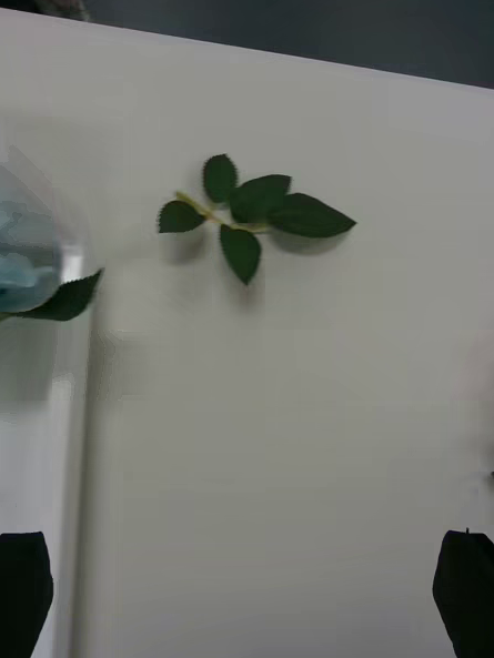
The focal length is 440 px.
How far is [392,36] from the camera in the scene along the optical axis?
142.2cm

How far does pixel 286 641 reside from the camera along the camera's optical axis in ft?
0.929

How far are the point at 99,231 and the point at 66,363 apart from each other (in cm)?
10.8

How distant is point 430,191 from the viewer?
0.375 meters

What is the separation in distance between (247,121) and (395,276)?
0.175m

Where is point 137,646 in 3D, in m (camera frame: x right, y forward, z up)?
(-0.068, 0.266, -0.197)

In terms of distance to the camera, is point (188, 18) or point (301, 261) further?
point (188, 18)

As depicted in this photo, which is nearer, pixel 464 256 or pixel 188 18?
pixel 464 256

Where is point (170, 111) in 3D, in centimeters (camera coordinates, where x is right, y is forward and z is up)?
(-6.0, 34.2, 17.2)

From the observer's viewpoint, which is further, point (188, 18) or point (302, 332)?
point (188, 18)

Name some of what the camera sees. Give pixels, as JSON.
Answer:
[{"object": "blue bloom", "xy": [9, 264]}]

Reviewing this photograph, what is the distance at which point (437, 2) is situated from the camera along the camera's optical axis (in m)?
1.488

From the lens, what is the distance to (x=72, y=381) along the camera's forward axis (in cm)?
25.1

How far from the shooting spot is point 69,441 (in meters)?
0.246

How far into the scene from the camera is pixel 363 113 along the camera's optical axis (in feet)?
1.239

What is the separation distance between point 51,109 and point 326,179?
0.718 feet

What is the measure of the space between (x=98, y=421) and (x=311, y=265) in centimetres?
19.2

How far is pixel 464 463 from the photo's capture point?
33.3 cm
